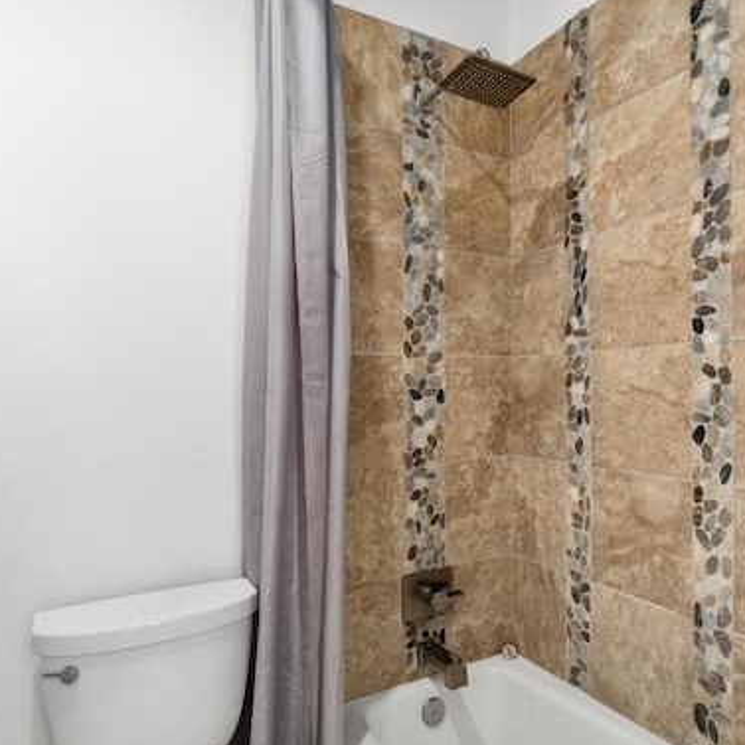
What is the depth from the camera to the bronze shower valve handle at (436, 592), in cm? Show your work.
Edges: (400, 595), (463, 595)
Actual span across the line of sight: about 18.4 cm
Span in the image = 463 - 400 = 63 px
Focal length: about 580 px
Depth = focal length * actual span / span in the image = 580 * 18.4 / 63 = 169.4 cm
